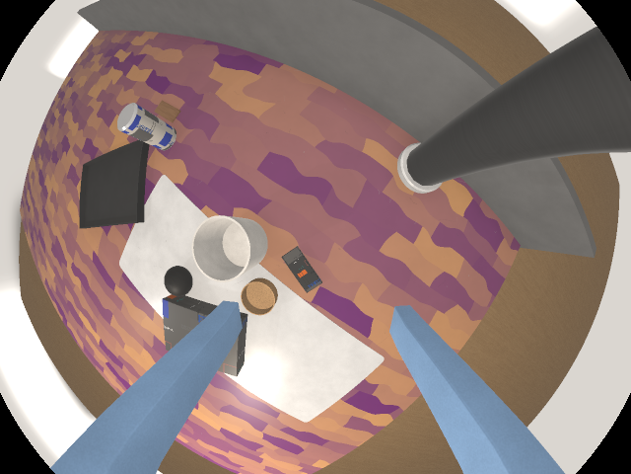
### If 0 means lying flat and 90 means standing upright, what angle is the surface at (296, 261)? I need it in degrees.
0 degrees

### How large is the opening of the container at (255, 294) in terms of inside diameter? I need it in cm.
6 centimeters

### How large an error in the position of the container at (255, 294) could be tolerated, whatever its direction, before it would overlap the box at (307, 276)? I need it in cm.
4 centimeters

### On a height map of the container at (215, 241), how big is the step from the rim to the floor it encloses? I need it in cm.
10 centimeters

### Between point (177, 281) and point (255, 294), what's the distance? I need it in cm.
14 centimeters

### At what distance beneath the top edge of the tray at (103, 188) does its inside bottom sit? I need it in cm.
2 centimeters

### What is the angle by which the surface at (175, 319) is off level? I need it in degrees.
0 degrees

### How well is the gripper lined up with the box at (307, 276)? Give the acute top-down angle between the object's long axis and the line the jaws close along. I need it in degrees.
54 degrees

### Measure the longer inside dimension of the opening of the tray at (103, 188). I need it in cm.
28 centimeters

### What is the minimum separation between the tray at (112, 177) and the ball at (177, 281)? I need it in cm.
13 centimeters

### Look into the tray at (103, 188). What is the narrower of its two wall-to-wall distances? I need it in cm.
18 centimeters

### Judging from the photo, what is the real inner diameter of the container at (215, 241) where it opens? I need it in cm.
8 centimeters

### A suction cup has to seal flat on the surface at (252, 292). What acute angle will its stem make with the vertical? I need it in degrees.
1 degree

